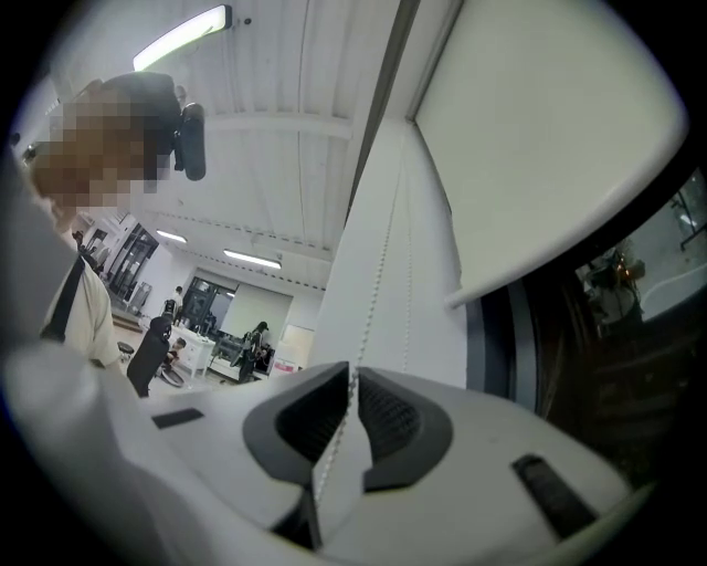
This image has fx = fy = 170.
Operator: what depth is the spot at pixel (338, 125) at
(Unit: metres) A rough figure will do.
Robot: Estimated at 0.90 m.
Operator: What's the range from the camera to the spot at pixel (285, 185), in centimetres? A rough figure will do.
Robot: It's 160 cm away.
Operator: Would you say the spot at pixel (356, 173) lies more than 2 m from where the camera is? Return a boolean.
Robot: false
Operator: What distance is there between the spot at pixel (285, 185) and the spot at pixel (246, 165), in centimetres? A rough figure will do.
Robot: ~49 cm
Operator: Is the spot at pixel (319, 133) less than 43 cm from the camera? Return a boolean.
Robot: false
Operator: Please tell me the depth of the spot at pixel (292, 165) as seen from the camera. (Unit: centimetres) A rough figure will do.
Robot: It's roughly 138 cm from the lens.
